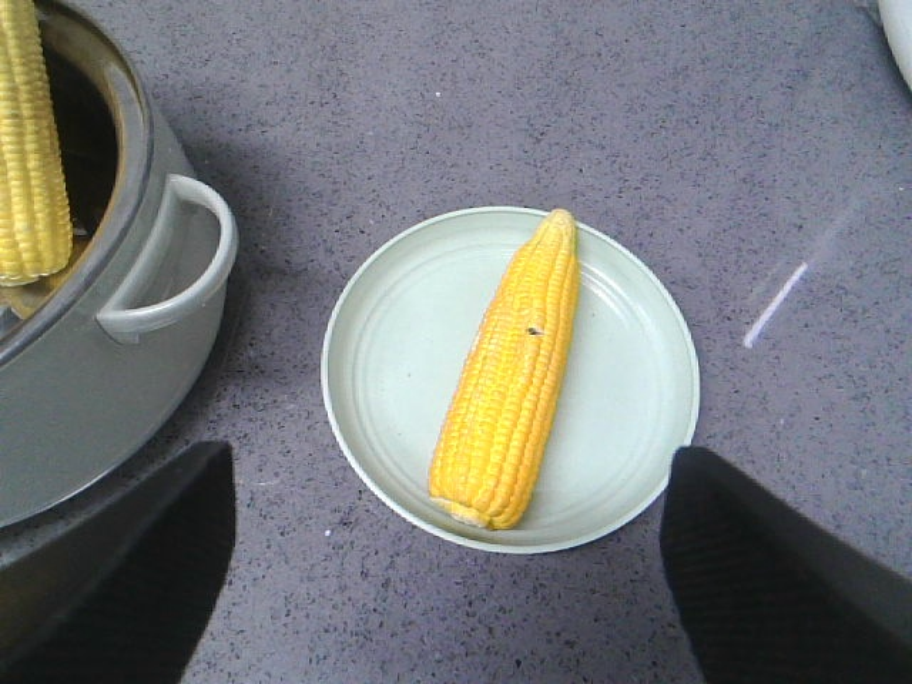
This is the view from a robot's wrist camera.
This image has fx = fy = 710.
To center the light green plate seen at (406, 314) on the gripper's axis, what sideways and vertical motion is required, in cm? 2.5cm left, 6.9cm down
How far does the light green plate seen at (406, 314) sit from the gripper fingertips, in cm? Approximately 28.1cm
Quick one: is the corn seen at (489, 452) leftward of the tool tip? No
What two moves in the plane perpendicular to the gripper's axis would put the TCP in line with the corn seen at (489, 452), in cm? 1.7cm right, 10.1cm down
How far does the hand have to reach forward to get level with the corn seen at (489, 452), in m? Approximately 0.178m
